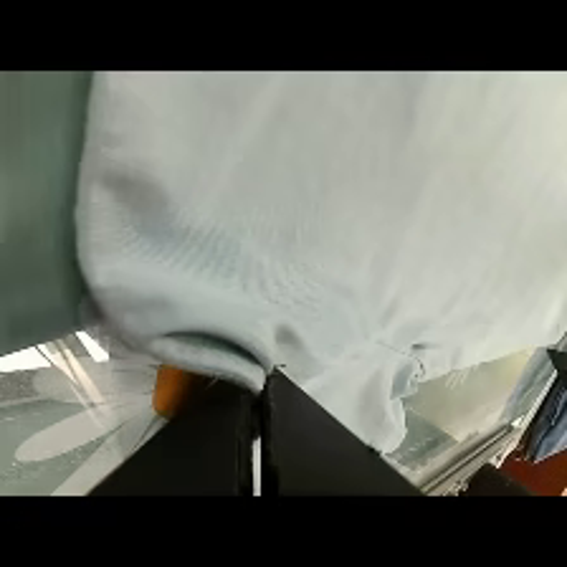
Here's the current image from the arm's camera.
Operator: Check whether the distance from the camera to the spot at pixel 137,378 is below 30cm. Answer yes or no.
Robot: yes
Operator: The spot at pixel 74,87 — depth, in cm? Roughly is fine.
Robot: 12cm
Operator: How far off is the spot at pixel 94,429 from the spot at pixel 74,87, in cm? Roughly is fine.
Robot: 10cm
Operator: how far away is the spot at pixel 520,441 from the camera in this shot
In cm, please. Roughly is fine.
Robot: 105cm
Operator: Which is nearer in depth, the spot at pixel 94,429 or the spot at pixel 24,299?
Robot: the spot at pixel 24,299
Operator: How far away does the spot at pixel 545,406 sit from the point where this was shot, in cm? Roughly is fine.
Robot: 102cm
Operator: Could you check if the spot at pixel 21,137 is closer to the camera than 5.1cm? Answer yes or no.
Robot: no
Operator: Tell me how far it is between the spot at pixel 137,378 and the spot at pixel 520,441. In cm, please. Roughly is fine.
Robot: 102cm
